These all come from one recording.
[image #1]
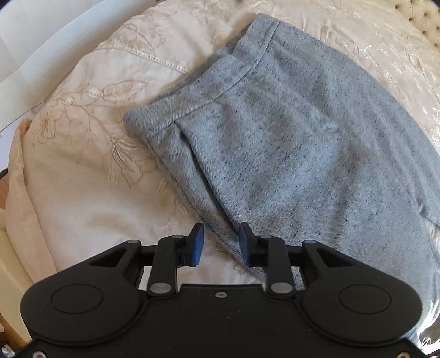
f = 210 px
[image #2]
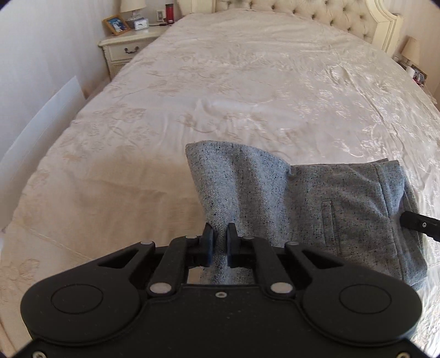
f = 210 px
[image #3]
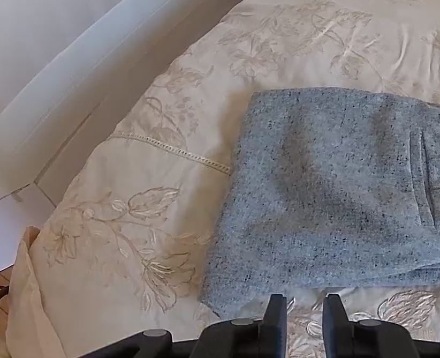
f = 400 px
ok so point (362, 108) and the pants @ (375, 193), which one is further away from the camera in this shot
point (362, 108)

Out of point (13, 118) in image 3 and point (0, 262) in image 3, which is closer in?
point (13, 118) in image 3

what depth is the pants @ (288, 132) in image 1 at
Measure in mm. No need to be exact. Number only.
215

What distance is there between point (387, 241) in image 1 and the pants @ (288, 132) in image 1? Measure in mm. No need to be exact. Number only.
196

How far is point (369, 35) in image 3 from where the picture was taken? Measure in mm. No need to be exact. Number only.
486

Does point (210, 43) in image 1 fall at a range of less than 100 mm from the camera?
Nope

